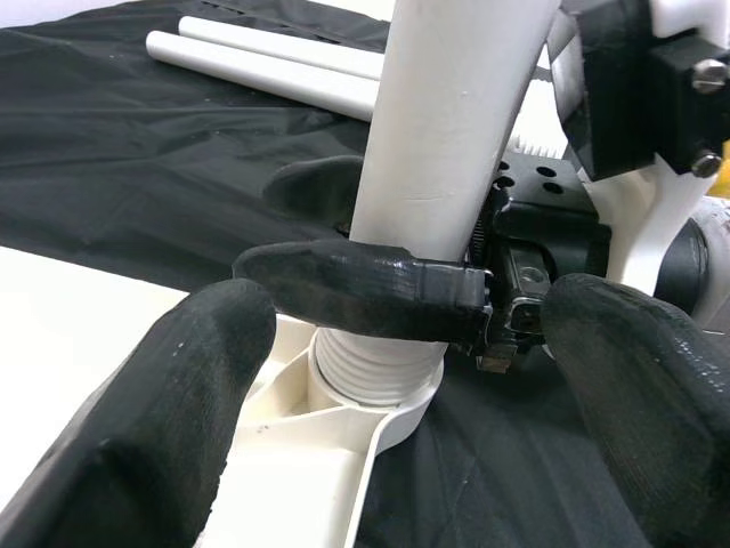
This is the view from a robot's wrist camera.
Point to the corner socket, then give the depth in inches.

(398, 429), 7 inches

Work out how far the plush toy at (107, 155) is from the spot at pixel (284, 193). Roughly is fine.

Can't see any plush toy.

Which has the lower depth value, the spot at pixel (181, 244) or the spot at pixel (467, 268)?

The spot at pixel (467, 268).

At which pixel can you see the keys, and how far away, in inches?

No keys in this image.

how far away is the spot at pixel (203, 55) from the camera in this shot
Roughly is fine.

17 inches.

